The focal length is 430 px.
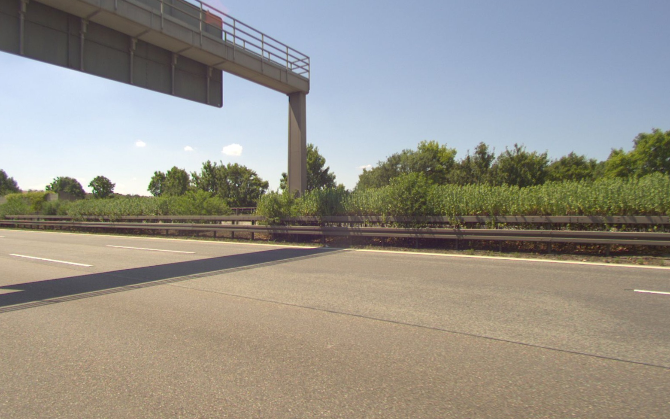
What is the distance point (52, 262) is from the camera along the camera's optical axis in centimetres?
1231

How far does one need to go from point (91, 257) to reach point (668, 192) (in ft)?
54.3

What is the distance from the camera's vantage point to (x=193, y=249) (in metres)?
16.4

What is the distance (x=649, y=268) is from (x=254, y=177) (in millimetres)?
44907

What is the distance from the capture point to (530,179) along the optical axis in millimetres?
33048

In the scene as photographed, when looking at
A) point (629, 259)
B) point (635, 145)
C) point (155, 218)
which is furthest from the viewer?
point (635, 145)

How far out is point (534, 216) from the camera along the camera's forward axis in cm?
1336

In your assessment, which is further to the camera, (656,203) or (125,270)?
(656,203)

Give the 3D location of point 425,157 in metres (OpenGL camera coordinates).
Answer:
(7.72, 4.33, -37.51)

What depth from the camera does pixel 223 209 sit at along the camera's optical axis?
23.1 metres

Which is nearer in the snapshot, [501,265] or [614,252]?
[501,265]

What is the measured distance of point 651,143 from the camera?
28420mm

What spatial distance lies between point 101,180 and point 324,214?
240 feet

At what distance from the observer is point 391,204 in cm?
1539

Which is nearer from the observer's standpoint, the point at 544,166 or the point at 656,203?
the point at 656,203

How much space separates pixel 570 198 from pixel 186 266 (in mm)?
10739

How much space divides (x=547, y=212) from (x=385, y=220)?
5.02 meters

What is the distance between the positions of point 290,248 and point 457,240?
19.6 ft

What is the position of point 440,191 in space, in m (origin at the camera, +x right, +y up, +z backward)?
(3.54, 0.60, -14.82)

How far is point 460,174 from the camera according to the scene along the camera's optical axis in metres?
36.9

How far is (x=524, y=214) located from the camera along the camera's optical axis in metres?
13.0

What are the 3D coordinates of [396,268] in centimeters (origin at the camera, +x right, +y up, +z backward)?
(145, -137, -1044)

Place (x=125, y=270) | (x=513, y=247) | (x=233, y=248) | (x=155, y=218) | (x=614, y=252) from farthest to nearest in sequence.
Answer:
(x=155, y=218), (x=233, y=248), (x=513, y=247), (x=614, y=252), (x=125, y=270)
